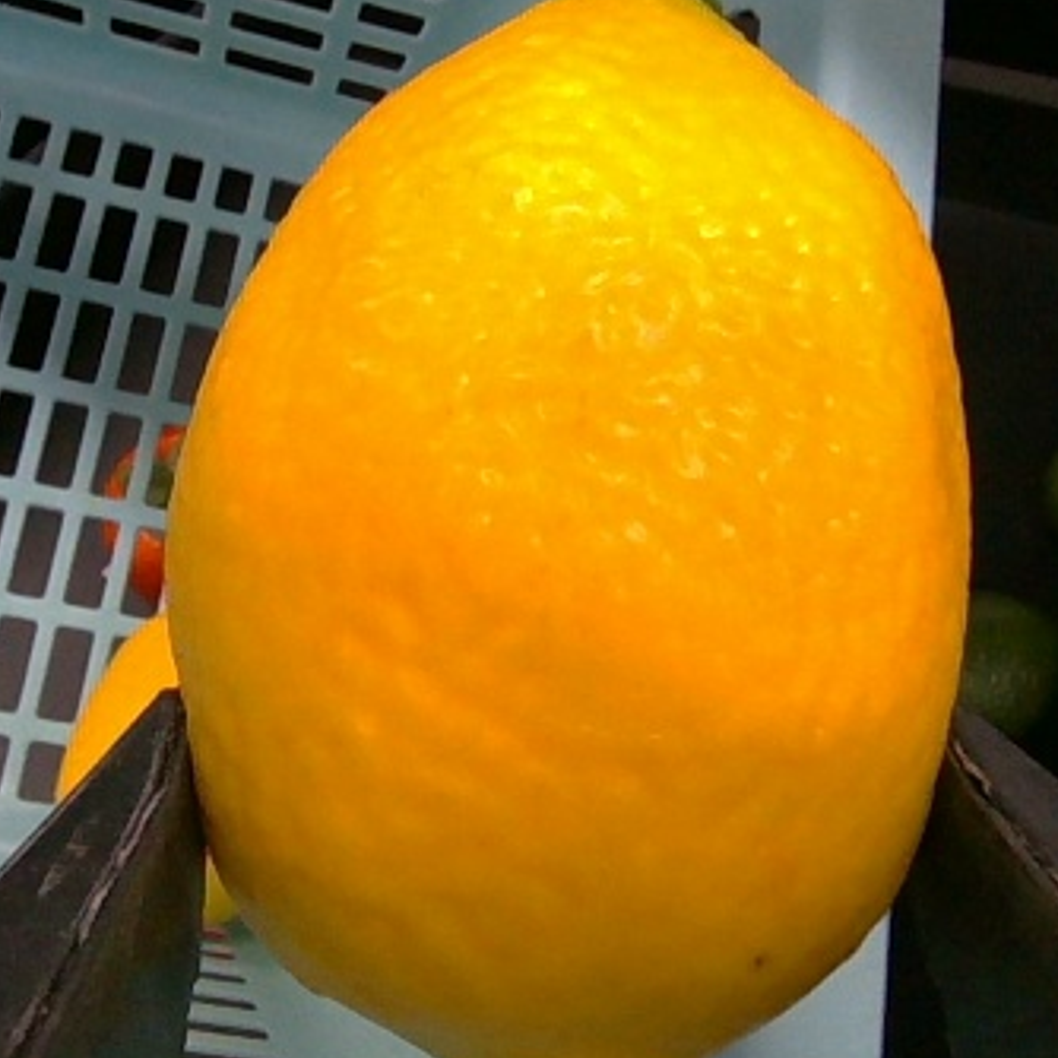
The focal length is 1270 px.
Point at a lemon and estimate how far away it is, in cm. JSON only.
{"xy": [571, 540], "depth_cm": 7.1}
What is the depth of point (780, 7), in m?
0.185
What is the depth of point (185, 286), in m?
0.332
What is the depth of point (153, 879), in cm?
7.5
